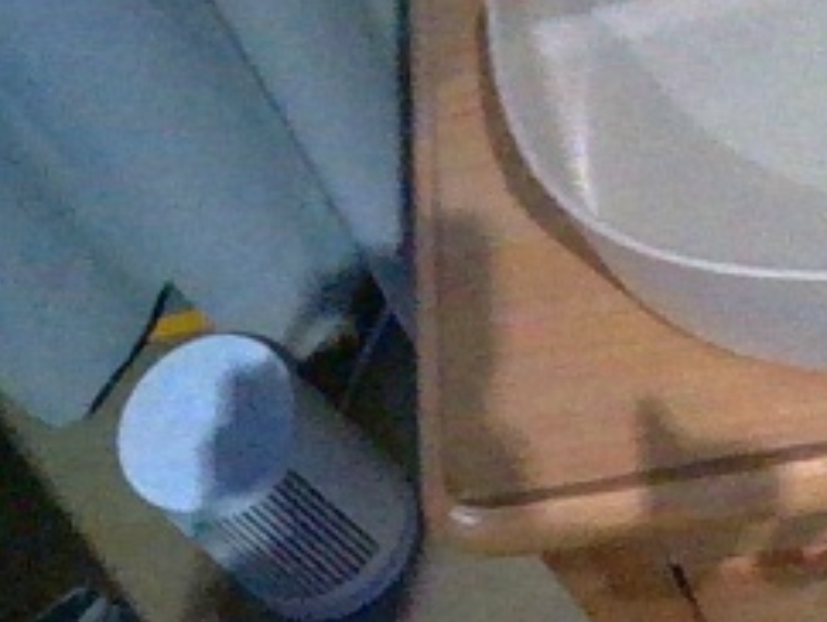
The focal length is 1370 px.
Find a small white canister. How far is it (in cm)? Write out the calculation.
Location: (237, 445)
Endpoints: (202, 547), (334, 409)
Size in pixels = √((334 − 202)² + (547 − 409)²) = 191 px
True size ≈ 10.9 cm
Depth = focal length × true size / size in pixels = 1370 × 10.9 / 191 = 78.2 cm
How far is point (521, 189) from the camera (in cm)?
39.5
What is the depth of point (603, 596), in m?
0.453
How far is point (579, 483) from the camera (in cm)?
35.0
